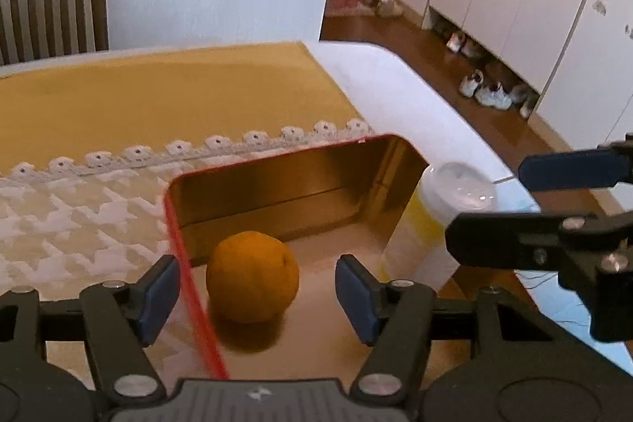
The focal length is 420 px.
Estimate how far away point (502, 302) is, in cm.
8.3
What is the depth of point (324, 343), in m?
0.247
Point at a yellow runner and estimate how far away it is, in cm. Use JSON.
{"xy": [152, 100], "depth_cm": 40.3}
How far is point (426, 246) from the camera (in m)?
0.202
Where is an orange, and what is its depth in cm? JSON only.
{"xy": [251, 269], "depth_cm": 21.6}
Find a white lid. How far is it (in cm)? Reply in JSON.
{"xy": [452, 188], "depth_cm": 18.9}
